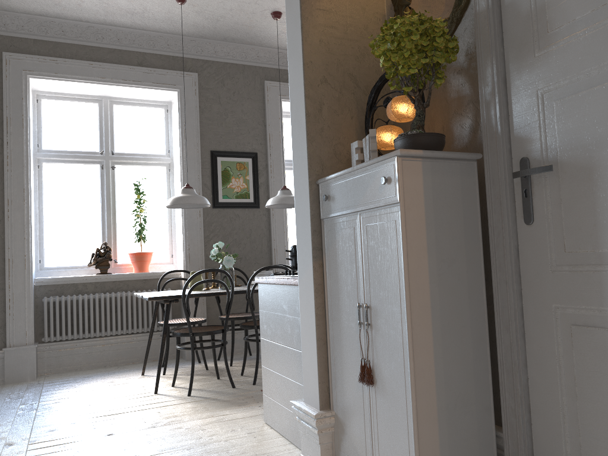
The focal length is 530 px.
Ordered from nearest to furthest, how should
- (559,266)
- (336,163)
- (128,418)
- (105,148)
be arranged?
(559,266)
(336,163)
(128,418)
(105,148)

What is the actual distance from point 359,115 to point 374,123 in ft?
0.28

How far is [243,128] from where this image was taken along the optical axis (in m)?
5.76

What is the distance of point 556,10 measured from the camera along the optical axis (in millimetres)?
1658

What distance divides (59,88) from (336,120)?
399 centimetres

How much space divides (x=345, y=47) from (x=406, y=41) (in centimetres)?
64

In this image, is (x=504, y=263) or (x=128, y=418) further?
(x=128, y=418)

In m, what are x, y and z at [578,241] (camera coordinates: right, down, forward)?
(0.77, 0.04, 1.60)

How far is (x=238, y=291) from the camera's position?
423cm

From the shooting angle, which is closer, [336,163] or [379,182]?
[379,182]

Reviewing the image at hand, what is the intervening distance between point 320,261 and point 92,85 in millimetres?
3953

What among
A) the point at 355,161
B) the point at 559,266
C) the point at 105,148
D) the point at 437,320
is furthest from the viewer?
the point at 105,148

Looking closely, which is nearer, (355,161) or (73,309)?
(355,161)

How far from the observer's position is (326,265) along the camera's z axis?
2285mm

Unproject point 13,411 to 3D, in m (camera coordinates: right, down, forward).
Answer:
(-2.16, 1.27, 3.63)

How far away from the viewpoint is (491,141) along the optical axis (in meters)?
1.87

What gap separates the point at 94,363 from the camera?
512 cm

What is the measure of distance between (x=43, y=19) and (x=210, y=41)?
1546mm

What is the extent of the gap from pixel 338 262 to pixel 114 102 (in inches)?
171

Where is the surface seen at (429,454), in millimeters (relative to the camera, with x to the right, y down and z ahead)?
(337, 742, 1723)

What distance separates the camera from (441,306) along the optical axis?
1.79 meters

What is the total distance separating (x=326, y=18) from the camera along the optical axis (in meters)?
2.43

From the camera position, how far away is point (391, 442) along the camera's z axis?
1843 mm
